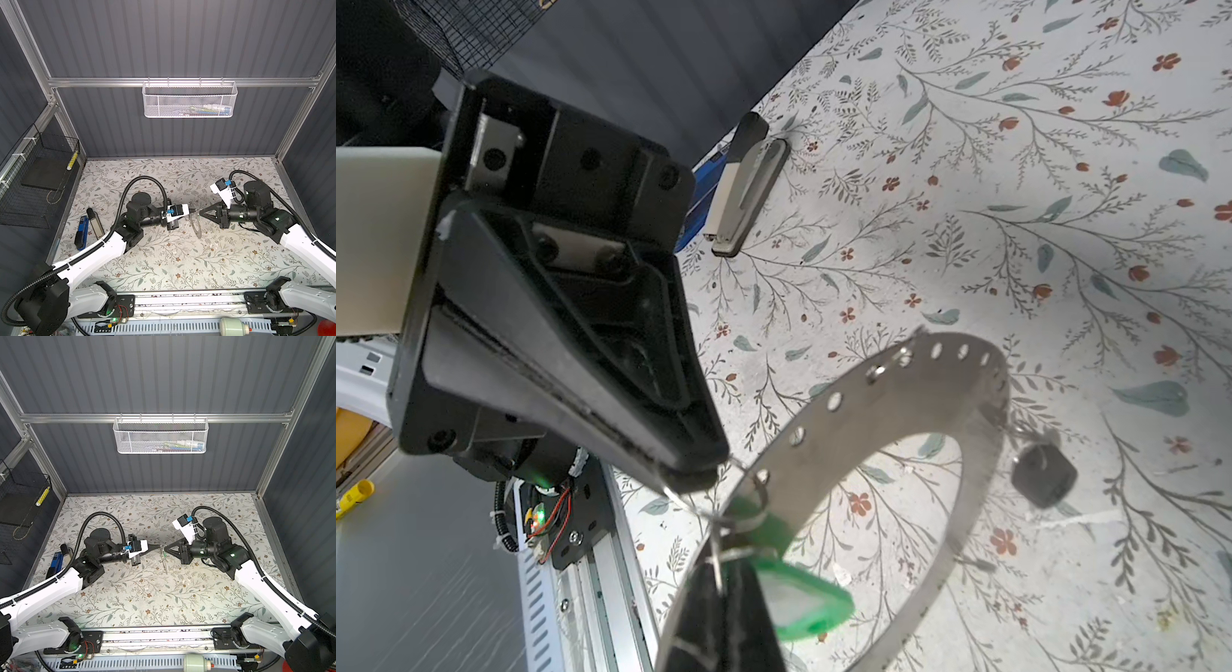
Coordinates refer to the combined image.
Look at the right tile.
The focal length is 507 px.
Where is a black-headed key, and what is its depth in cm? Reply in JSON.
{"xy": [1042, 476], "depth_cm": 29.5}
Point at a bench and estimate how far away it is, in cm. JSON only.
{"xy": [1203, 255], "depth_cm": 30.7}
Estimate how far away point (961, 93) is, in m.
0.49
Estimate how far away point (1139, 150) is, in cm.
36.2
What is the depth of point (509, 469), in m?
0.47
